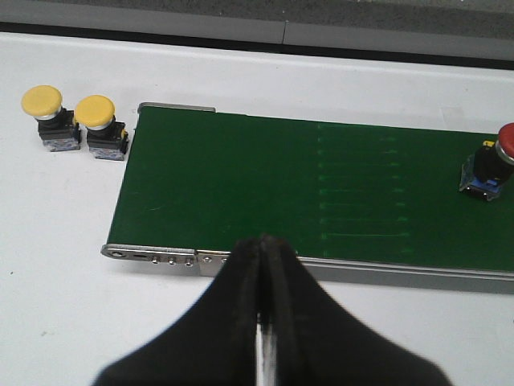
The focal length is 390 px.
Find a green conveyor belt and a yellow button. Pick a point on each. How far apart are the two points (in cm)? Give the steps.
Green conveyor belt: pixel (350, 192), depth ≈ 38.2 cm
Yellow button: pixel (42, 100), depth ≈ 39.4 cm
Offset across the image ≈ 31.7 cm
Depth offset = 39.4 - 38.2 = 1.2 cm
Straight-line distance = √(offset across the image² + depth offset²) = √(31.7² + 1.2²) = 31.7 cm
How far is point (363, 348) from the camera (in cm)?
6.5
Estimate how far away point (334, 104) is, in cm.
52.0
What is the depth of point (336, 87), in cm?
53.7
